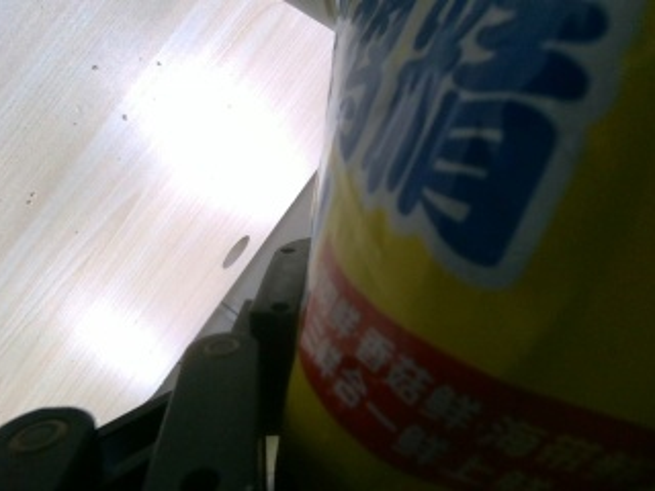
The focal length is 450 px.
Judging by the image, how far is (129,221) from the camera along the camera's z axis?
0.901 ft

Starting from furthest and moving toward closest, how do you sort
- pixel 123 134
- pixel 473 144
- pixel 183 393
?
pixel 123 134, pixel 183 393, pixel 473 144

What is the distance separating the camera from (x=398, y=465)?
6.1 cm

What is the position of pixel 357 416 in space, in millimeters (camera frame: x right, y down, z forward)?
(4, 24, 63)

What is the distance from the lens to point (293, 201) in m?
0.482

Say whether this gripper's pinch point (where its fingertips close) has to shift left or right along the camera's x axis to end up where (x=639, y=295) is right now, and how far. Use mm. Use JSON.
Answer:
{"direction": "right", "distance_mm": 21}

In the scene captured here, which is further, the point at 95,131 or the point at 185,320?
the point at 185,320

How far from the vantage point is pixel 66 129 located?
8.13 inches

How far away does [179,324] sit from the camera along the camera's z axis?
419mm

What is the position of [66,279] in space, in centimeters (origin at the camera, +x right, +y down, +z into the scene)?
(-15.0, 1.9, 26.0)

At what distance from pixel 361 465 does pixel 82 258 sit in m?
0.246

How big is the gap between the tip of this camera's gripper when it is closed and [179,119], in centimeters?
19.2

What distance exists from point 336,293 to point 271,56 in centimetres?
26.5

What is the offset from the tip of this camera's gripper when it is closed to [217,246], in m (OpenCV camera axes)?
(-0.108, -0.006, 0.282)

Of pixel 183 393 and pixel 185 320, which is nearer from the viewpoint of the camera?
pixel 183 393

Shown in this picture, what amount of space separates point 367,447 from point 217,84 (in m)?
0.249

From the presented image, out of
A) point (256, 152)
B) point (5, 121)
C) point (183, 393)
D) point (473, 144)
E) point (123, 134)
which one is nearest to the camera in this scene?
point (473, 144)

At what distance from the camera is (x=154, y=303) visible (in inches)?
14.12

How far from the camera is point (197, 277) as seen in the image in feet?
1.305

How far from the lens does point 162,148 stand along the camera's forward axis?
0.261 metres

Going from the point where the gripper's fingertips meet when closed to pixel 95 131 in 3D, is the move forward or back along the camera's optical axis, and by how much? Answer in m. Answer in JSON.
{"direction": "forward", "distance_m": 0.107}

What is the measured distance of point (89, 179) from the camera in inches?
9.11

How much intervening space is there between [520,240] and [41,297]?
0.277m

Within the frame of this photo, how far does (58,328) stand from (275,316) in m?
0.249

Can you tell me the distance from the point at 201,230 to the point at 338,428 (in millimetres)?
308

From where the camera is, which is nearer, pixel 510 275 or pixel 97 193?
pixel 510 275

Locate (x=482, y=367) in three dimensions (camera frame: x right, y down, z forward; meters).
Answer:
(0.018, 0.015, 0.052)
